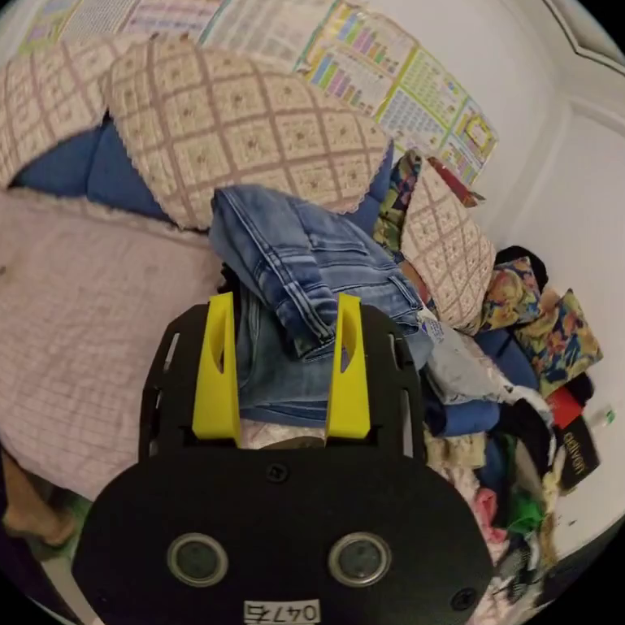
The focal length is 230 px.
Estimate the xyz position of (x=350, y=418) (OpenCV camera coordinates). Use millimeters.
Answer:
(12, 32, 66)

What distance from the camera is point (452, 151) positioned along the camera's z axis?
1.212 m

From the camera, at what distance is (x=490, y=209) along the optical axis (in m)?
1.611

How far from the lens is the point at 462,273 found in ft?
3.899

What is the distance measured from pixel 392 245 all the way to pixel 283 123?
669 millimetres

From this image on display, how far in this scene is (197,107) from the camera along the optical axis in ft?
1.561

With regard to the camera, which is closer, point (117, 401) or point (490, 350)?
point (117, 401)

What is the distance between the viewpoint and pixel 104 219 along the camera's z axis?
1.693 feet

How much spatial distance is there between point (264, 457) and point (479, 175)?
7.330ft

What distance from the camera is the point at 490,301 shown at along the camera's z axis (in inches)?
55.22

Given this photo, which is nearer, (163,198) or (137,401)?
(137,401)

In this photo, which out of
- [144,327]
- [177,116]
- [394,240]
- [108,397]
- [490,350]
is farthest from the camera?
[490,350]

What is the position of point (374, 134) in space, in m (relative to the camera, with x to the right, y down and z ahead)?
(0.269, -0.723, 0.747)

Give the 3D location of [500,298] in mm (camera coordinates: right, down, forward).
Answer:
(1388, -77, 1360)

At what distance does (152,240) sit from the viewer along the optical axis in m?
0.574

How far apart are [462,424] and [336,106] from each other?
1096 millimetres

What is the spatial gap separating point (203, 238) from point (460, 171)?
1.828m

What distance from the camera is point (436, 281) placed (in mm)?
1081

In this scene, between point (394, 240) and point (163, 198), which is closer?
point (163, 198)

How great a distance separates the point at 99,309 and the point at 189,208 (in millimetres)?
412

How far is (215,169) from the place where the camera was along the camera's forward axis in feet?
1.887

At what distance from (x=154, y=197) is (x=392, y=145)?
971 mm

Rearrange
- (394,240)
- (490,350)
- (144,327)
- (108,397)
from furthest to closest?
(490,350) → (394,240) → (144,327) → (108,397)
